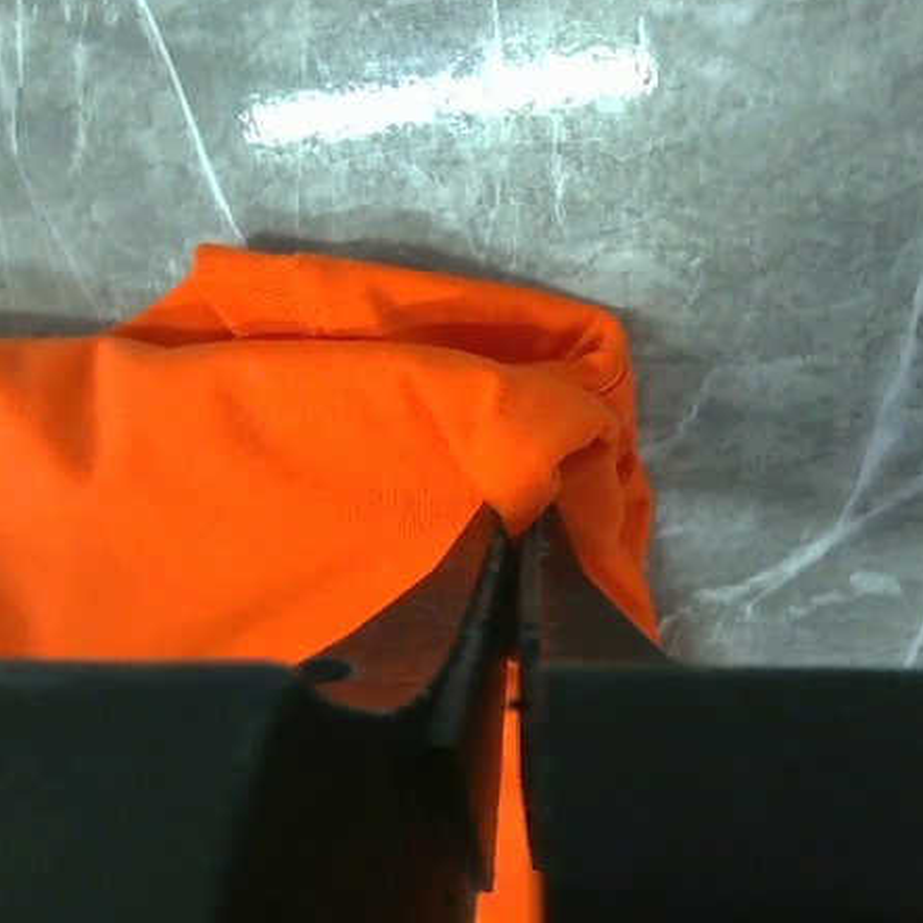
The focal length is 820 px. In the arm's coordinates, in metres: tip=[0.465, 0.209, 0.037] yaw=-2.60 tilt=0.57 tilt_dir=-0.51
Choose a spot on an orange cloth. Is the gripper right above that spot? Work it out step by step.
Orange cloth: pixel (224, 475)
Going straight down, the gripper lands at: (553, 474)
Gap right in the image ≈ -0.065 m
Gap up in the image ≈ -0.002 m
Image right, in the arm's axes = (cos(yaw), sin(yaw)) = (cos(-2.60), sin(-2.60)) = (-0.857, -0.516)
Image up, in the arm's axes = (-sin(yaw), cos(yaw)) = (0.516, -0.857)
Move = gap right · image right + gap up · image up = -0.065 · (-0.857, -0.516) + (-0.002) · (0.516, -0.857) = (0.055, 0.035) m
New position = tip + move = (0.465, 0.209) + (0.055, 0.035) = (0.520, 0.244) m
Length of the move = √(0.055² + 0.035²) = 0.065 m
Lined up (within 0.02 m)? 0.065 ≥ 0.02, so no
